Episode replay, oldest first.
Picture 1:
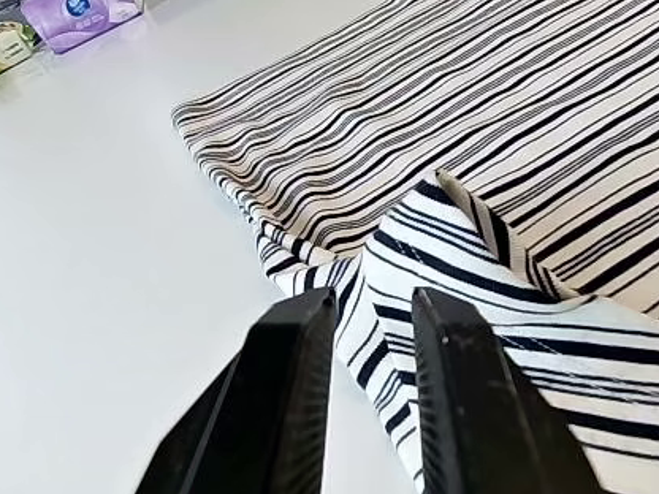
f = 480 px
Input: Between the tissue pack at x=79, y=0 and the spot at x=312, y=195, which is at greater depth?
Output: The tissue pack at x=79, y=0
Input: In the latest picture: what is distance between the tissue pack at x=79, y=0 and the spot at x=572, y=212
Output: About 644 mm
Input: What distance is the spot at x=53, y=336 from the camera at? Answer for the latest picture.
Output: About 227 mm
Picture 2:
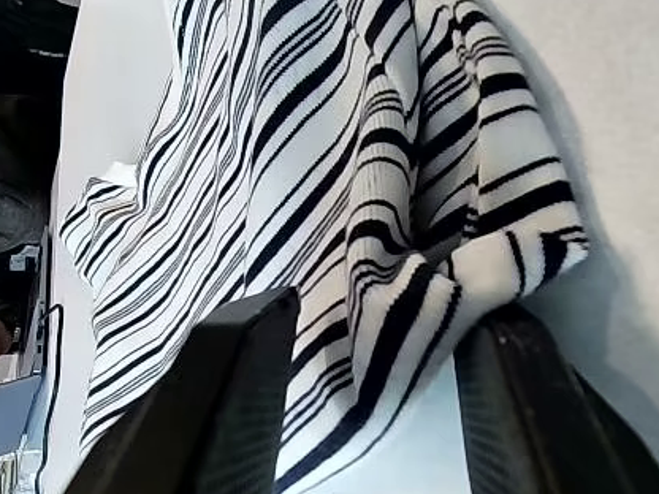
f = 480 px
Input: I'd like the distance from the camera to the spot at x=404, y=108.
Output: About 113 mm
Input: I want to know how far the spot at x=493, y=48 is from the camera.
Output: About 101 mm
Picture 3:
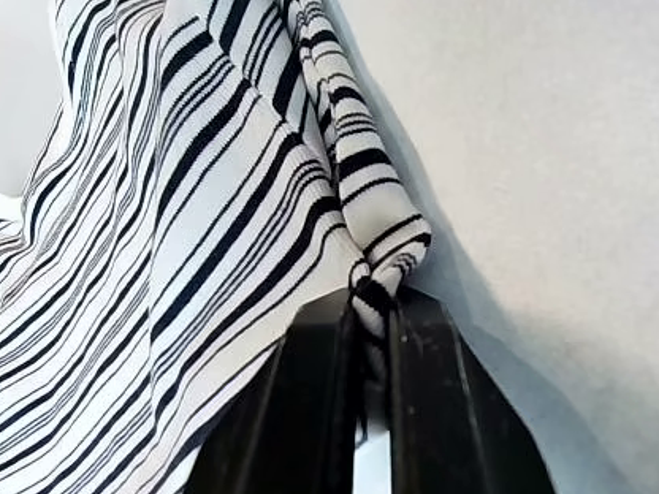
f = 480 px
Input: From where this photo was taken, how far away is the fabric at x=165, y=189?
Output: About 156 mm
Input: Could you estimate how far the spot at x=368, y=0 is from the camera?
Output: About 127 mm
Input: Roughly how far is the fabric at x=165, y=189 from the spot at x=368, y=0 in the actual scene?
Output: About 80 mm
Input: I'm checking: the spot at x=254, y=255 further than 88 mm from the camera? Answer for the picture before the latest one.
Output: Yep
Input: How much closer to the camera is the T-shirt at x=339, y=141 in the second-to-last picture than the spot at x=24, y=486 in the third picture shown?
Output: 80 mm
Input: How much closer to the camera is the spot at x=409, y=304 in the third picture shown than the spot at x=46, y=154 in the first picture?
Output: 315 mm
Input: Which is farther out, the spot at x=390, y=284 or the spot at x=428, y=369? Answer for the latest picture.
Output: The spot at x=390, y=284
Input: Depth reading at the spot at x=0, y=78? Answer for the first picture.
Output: About 654 mm
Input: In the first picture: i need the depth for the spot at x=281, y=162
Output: About 265 mm
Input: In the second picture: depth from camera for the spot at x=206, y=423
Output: About 61 mm
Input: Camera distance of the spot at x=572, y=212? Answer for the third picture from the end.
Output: About 163 mm
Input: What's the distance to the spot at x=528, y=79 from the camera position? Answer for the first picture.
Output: About 236 mm
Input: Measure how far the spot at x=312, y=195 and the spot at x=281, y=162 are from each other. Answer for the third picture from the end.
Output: About 43 mm
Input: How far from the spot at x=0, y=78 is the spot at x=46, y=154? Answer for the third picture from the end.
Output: About 343 mm
